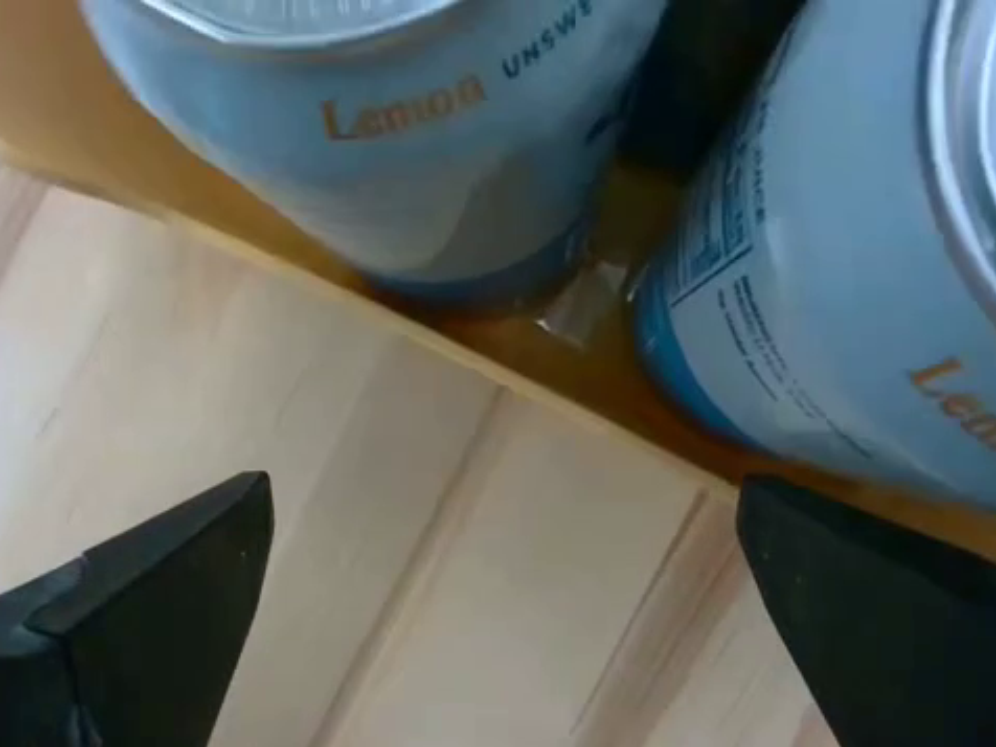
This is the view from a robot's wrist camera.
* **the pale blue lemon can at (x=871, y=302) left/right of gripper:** right
